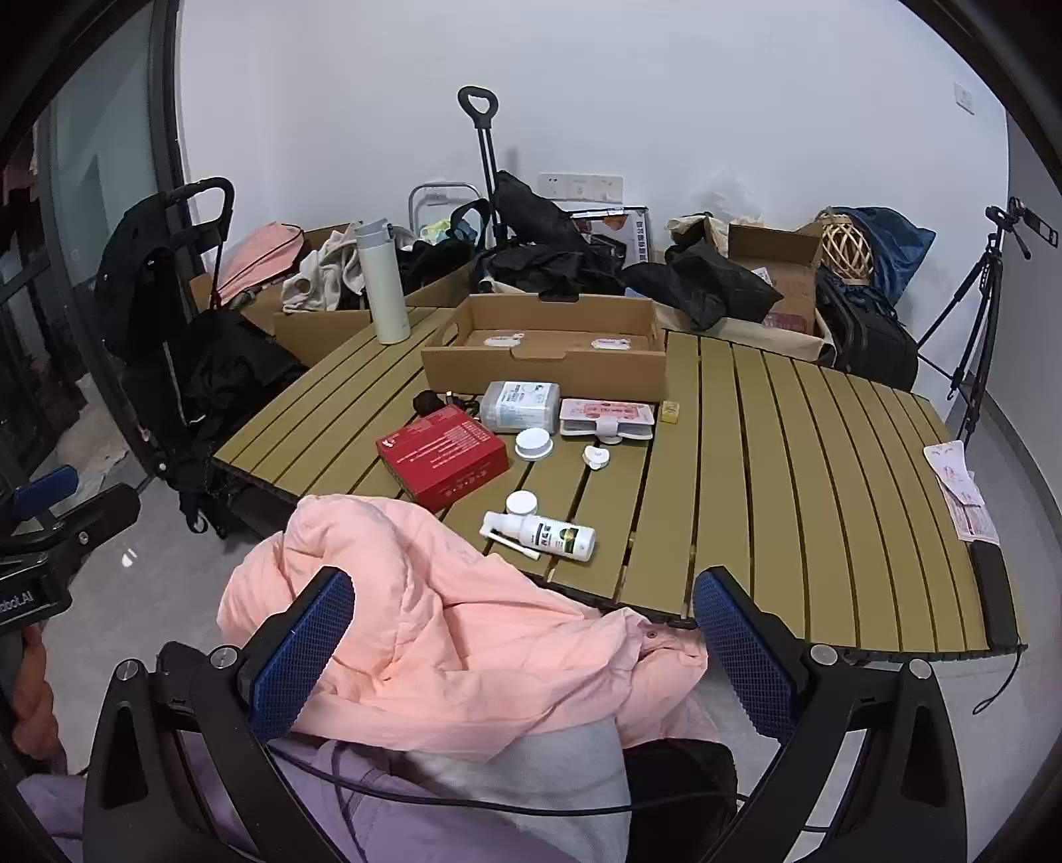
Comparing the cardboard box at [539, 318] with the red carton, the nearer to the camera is the red carton.
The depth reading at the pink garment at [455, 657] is 24 centimetres.
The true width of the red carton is 11 centimetres.
